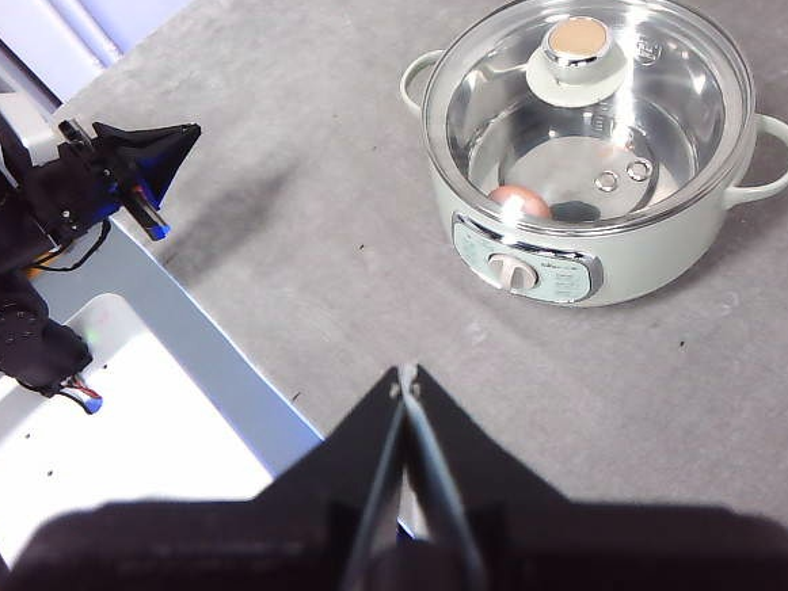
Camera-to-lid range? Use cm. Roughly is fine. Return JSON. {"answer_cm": 52}
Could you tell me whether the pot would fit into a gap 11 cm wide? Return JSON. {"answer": false}
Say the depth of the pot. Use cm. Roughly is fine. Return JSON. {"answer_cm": 45}
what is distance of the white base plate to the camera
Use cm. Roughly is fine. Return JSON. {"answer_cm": 55}
